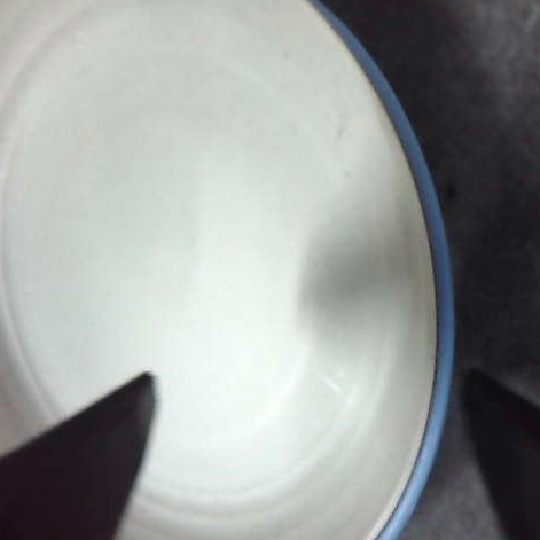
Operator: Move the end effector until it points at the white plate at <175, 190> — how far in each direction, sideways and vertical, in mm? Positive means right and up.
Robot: (-46, +32)
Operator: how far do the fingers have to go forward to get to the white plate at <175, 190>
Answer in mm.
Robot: 68
